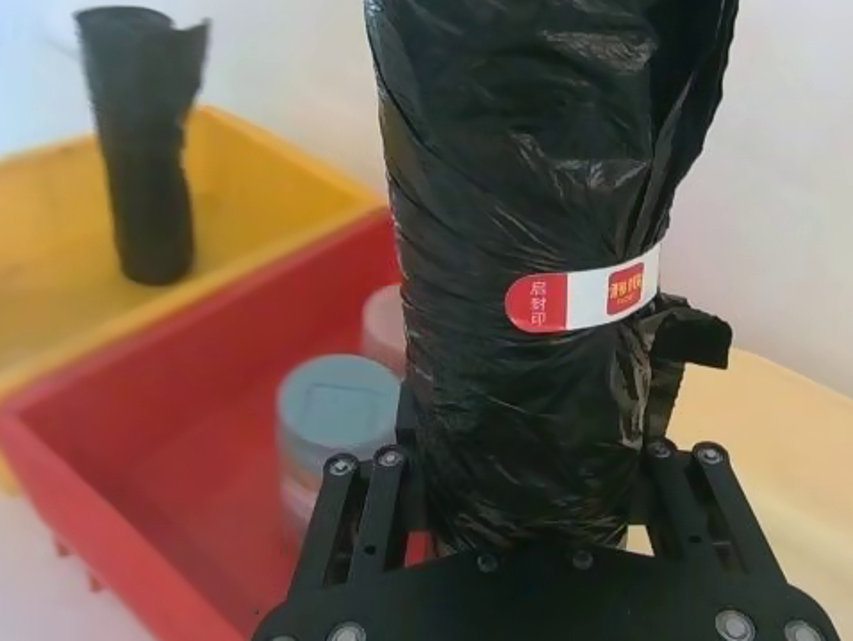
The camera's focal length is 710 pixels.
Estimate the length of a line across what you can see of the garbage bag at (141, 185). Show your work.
Real span ≈ 16.0 cm
Edges: (141, 8), (141, 283)
Apparent span = 283 - 8 = 275 px
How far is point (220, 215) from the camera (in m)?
0.496
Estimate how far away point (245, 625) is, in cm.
27.7
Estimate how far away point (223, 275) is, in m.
0.346
